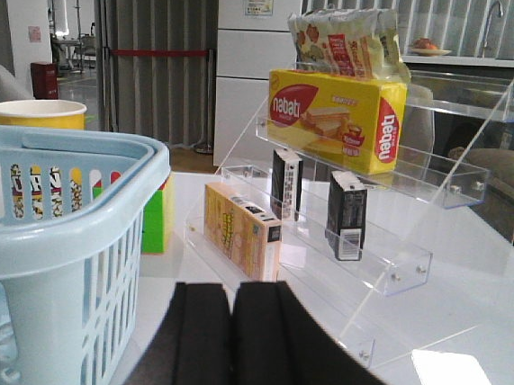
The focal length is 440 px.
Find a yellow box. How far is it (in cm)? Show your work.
Pixel: (340, 120)
Edges: (328, 160), (339, 77)
Apparent size = sqrt((339 - 328)^2 + (160 - 77)^2) = 84 px
True size: about 9.3 cm
Distance from the camera = focal length * true size / apparent size = 440 * 9.3 / 84 = 48.7 cm
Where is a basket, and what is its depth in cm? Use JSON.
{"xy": [39, 255], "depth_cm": 20.5}
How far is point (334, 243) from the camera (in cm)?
42.6
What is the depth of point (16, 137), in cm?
41.2
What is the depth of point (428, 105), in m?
0.437
